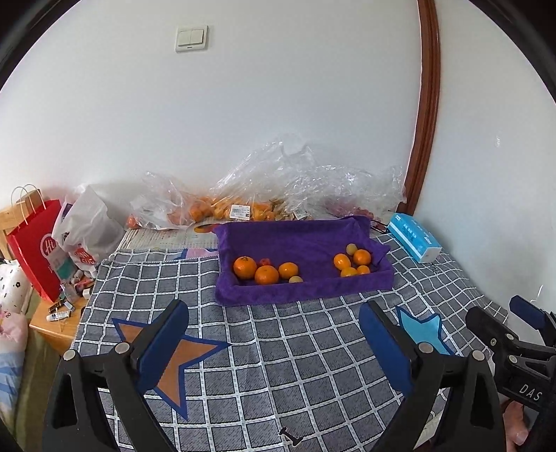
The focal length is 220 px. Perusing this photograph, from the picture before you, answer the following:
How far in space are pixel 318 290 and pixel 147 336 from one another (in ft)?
1.05

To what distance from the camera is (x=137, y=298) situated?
310 mm

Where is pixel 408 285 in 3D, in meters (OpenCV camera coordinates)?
(0.278, 0.122, 0.387)

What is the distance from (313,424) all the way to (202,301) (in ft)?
0.83

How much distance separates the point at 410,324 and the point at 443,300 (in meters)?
0.14

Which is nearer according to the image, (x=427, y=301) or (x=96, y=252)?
(x=427, y=301)

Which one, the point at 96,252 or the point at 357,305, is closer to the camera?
the point at 357,305

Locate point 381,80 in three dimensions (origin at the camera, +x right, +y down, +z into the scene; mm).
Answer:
(342, -492, 538)

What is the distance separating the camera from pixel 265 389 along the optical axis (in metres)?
0.21

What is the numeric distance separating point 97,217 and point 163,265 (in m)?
0.29

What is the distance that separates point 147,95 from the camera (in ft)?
1.45

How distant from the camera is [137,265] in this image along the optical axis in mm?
371

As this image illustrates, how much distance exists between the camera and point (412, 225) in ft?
1.67

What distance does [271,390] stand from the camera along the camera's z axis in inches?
8.31

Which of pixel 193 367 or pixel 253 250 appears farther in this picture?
pixel 253 250

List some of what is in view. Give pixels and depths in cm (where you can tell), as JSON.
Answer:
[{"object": "pale small fruit", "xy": [295, 278], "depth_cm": 37.0}, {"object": "blue tissue pack", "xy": [412, 239], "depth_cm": 48.6}, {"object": "orange star", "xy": [172, 359]}, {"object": "small red fruit", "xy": [265, 261], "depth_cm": 40.4}, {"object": "purple cloth-lined tray", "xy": [302, 296], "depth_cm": 35.2}, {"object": "red paper bag", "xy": [37, 247]}]

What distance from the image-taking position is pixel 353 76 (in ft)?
1.72

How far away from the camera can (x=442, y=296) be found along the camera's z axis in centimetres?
36.5
